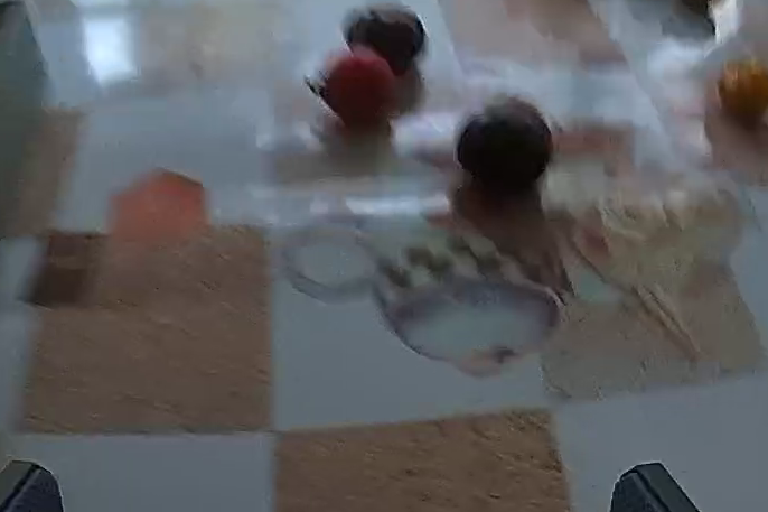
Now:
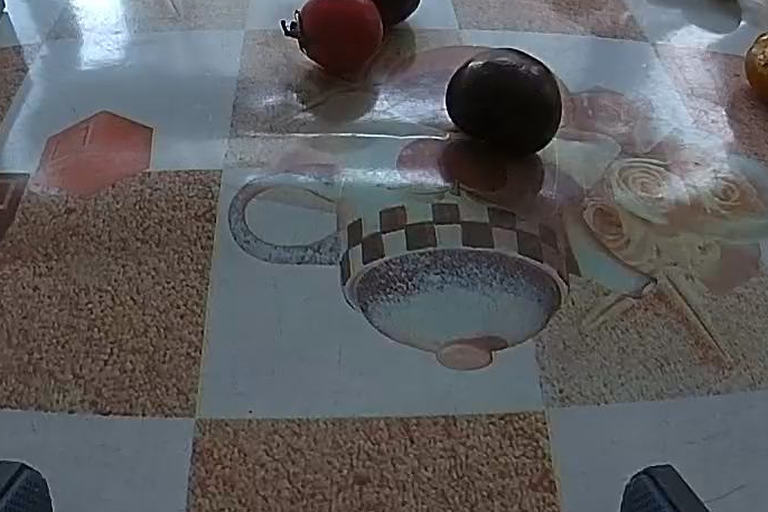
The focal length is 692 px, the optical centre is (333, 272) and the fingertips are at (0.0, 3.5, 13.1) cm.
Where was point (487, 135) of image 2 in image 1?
[491, 178]
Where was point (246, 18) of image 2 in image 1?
[270, 69]
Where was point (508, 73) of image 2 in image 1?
[505, 123]
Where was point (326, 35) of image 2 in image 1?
[347, 94]
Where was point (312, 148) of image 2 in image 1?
[343, 194]
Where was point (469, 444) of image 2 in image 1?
[490, 436]
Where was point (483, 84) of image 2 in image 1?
[484, 135]
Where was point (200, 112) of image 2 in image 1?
[242, 164]
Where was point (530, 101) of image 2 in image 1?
[527, 151]
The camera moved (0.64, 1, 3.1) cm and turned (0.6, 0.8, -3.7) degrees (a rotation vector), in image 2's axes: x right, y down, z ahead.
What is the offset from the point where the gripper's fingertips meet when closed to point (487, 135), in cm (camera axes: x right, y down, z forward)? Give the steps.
In image 1: (491, 178)
Lens distortion: small
Without the rotation = (491, 178) rotated by (-0.6, -0.8, 3.7) degrees = (486, 196)
Disparity in y = 196 - 135 = 61 px
Pixels from centre = 196 - 272 = -76 px
Depth = (focal length * move down - pixels from centre * move ahead) / disparity = (692 * 1 - (-76) * 3.1) / 61 = (692 - (-235.6)) / 61 = 927.6 / 61 = 15.2 cm
Right of the camera = (x - centre x) * depth / focal length = (487 - 333) * 15.2 / 692 = 3.4 cm
Down from the camera = (y - centre y) * depth / focal length = (135 - 272) * 15.2 / 692 = -3.0 cm
From the fingertips = (right, down, depth) - fingertips = (3.4, -3.0, 15.2) - (0.0, 3.5, 13.1) = (3.4, -6.5, 2.1) cm
If I closed now, would that point be between the fingertips? no
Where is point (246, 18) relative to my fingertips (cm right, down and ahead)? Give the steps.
In image 1: (270, 69)
Lens distortion: too large to triangulate
Depth by eye ~ 20.5 cm
Right of the camera ~ -2.7 cm
Down from the camera ~ -7.9 cm
From the fingertips = (right, down, depth) - fingertips = (-2.7, -7.9, 20.5) - (0.0, 3.5, 13.1) = (-2.7, -11.4, 7.4) cm
If I closed now, would that point be between the fingertips? no
